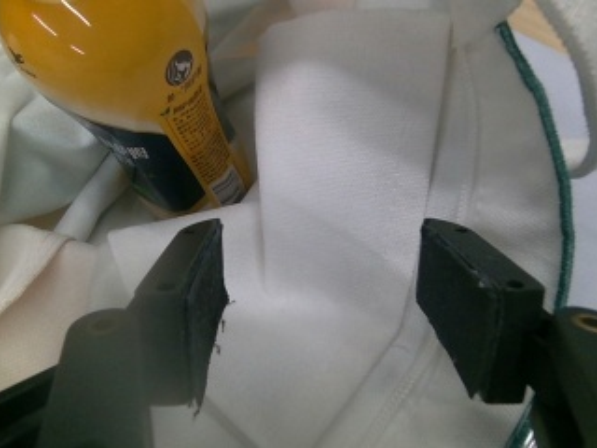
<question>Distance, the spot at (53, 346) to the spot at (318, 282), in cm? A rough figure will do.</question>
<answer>10 cm.</answer>
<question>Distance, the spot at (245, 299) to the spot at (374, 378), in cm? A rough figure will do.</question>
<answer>5 cm.</answer>
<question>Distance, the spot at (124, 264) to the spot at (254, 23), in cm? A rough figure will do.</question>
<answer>15 cm.</answer>
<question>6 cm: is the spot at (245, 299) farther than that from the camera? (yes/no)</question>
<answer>Yes.</answer>
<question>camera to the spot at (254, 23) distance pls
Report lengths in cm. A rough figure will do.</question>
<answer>22 cm.</answer>
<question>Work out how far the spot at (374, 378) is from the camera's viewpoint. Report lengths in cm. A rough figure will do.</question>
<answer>12 cm.</answer>
